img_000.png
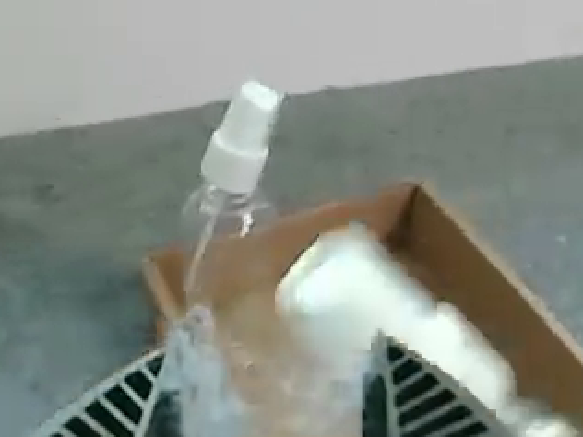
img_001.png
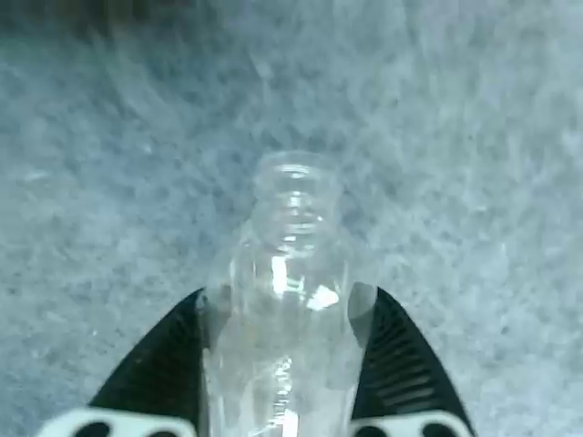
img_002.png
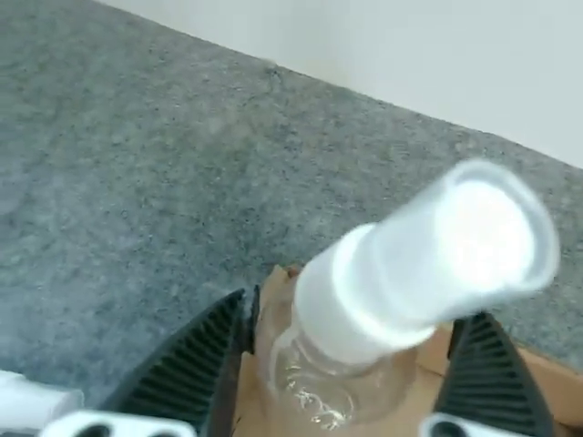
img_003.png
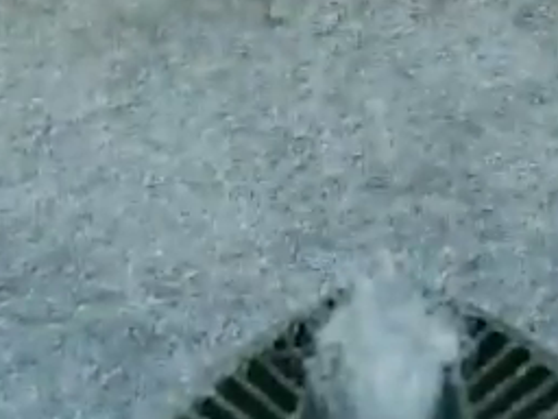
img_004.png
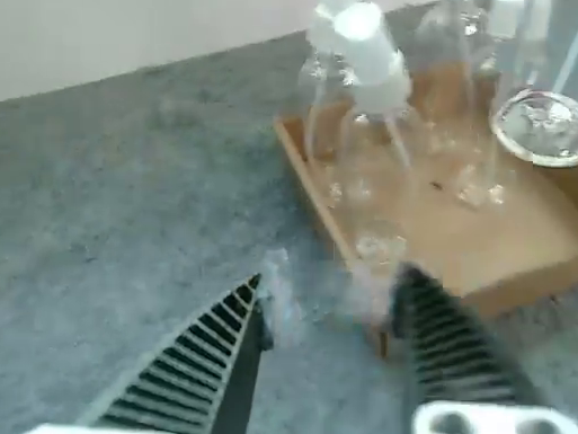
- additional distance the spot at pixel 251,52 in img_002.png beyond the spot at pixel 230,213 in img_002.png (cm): 8
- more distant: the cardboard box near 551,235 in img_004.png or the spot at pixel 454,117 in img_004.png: spot at pixel 454,117 in img_004.png
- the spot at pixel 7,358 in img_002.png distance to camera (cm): 18
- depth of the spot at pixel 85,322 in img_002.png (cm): 19
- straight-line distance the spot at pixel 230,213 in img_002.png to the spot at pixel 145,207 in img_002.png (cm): 5
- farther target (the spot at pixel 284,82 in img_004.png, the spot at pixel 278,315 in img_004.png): spot at pixel 284,82 in img_004.png
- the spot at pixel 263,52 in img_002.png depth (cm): 30
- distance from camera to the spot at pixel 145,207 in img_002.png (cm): 23
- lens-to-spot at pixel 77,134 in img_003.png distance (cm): 28
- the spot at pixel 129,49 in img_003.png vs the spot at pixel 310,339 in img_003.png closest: spot at pixel 310,339 in img_003.png
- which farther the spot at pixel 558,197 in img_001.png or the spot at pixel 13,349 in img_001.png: spot at pixel 13,349 in img_001.png
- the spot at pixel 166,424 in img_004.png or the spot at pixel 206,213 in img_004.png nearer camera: spot at pixel 166,424 in img_004.png
